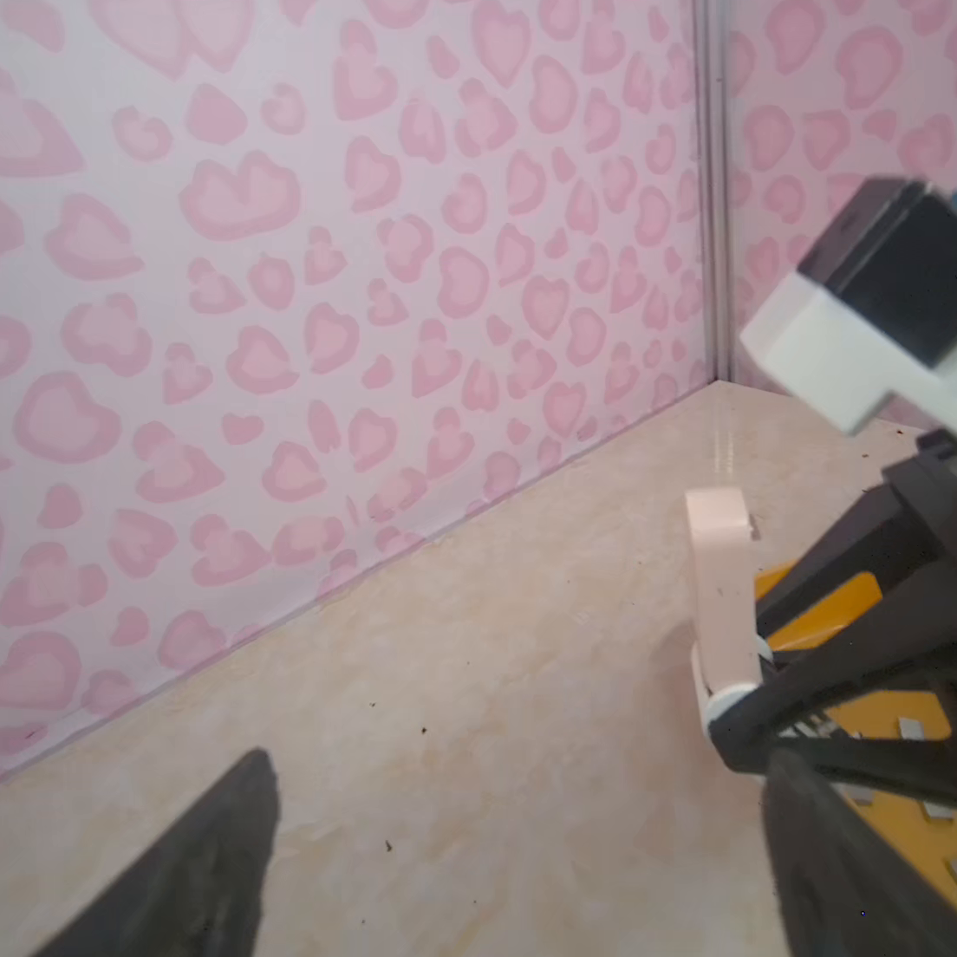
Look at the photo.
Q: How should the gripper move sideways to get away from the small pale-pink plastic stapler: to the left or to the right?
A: left
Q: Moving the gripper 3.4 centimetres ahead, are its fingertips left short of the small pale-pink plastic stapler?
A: yes
